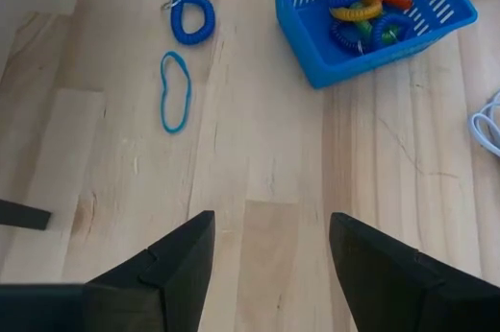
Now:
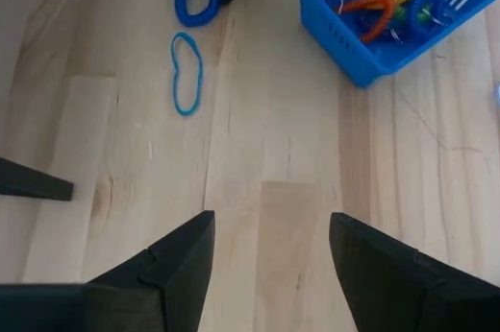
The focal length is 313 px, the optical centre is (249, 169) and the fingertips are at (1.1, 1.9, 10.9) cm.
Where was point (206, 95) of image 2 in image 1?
[193, 114]
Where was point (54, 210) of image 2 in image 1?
[29, 238]
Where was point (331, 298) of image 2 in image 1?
[311, 318]
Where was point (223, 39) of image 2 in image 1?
[212, 59]
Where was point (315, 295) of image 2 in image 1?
[296, 313]
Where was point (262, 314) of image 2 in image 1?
out of view
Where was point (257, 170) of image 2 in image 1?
[241, 188]
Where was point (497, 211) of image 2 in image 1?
[471, 235]
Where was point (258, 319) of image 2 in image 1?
out of view
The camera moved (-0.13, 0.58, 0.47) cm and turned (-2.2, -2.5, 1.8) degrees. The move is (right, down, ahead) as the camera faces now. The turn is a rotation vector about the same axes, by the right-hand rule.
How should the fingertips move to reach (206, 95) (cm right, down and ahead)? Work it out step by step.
Same point in image 1: (193, 114)
Lens distortion: small
Corrected for the turn = (193, 114) rotated by (2.2, 2.5, -1.8) degrees = (205, 104)
Shift in y = 104 - 95 = 9 px, too small to triangulate
Depth by eye ≈ 27.9 cm
Right of the camera = (x - centre x) · depth / focal length = (206 - 249) · 27.9 / 313 = -3.8 cm
Down from the camera = (y - centre y) · depth / focal length = (95 - 169) · 27.9 / 313 = -6.6 cm
Offset = (right, down, depth) - fingertips = (-3.8, -6.6, 27.9) - (1.1, 1.9, 10.9) = (-4.9, -8.5, 17.0) cm
Between the fingers? no
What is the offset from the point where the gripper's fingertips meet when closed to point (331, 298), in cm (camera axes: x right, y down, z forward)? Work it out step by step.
Same point in image 1: (311, 318)
Lens distortion: small
Corrected for the turn = (311, 318) rotated by (2.2, 2.5, -1.8) degrees = (329, 303)
Shift in y = 303 - 298 = 5 px, too small to triangulate
Depth by eye ≈ 24.4 cm
Right of the camera = (x - centre x) · depth / focal length = (331 - 249) · 24.4 / 313 = 6.4 cm
Down from the camera = (y - centre y) · depth / focal length = (298 - 169) · 24.4 / 313 = 10.1 cm
Offset = (right, down, depth) - fingertips = (6.4, 10.1, 24.4) - (1.1, 1.9, 10.9) = (5.3, 8.2, 13.5) cm
Between the fingers? no
